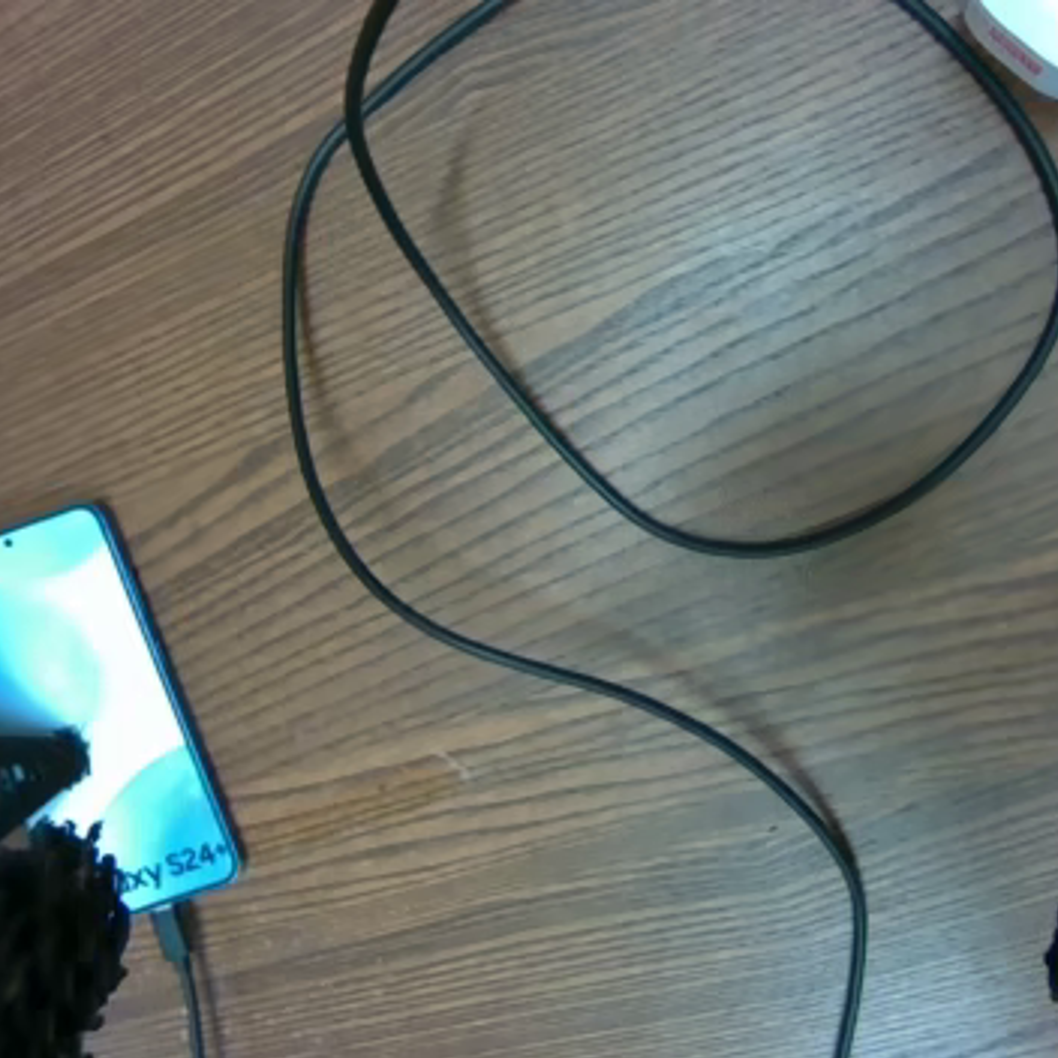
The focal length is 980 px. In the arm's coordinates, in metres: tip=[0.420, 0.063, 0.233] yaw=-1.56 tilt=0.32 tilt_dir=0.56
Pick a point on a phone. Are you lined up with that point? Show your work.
Phone: at (37, 599)
Going straight down, the gripper lands at: (740, 533)
Offset right in the image ≈ -0.271 m
Offset up in the image ≈ -0.034 m
Image right, in the arm's axes = (cos(yaw), sin(yaw)) = (cos(-1.56), sin(-1.56)) = (0.011, -1.000)
Image up, in the arm's axes = (-sin(yaw), cos(yaw)) = (1.000, 0.011)
Move = offset right × image right + offset up × image up = -0.271 × (0.011, -1.000) + (-0.034) × (1.000, 0.011) = (-0.037, 0.271) m
Goal = tip + move = (0.420, 0.063) + (-0.037, 0.271) = (0.383, 0.334) m
Distance to move = √((-0.037)² + 0.271²) = 0.274 m
Lined up (within 0.02 m)? 0.274 ≥ 0.02, so no
